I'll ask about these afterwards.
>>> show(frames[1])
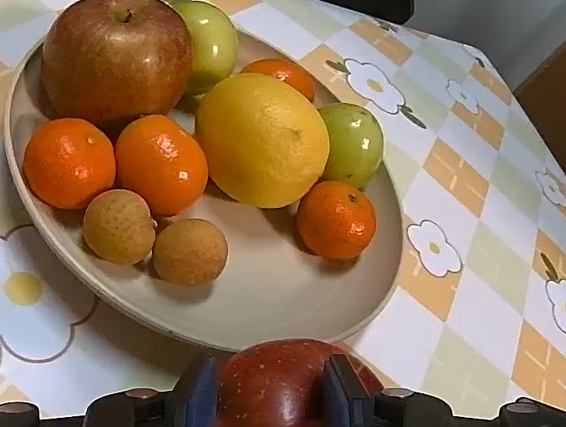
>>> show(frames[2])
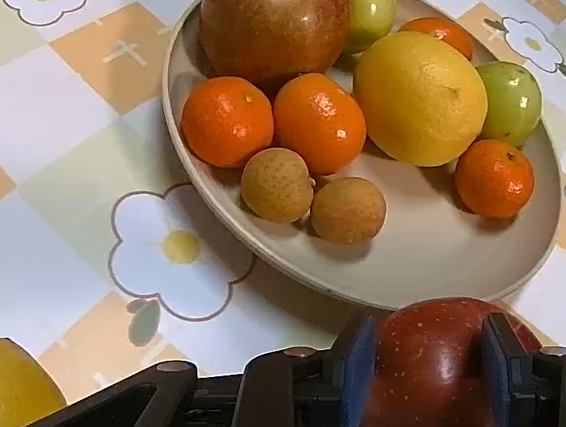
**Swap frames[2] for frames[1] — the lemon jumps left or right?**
left

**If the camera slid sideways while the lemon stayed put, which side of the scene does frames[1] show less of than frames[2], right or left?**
left

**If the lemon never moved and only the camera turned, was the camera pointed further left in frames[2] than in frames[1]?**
yes

